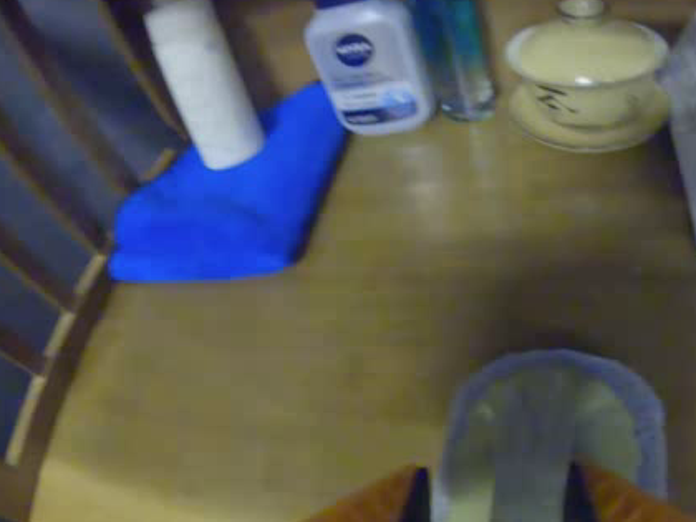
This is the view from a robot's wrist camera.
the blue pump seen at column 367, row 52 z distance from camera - 26.2 cm
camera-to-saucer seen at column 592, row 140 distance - 24.1 cm
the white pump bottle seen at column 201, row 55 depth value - 29.3 cm
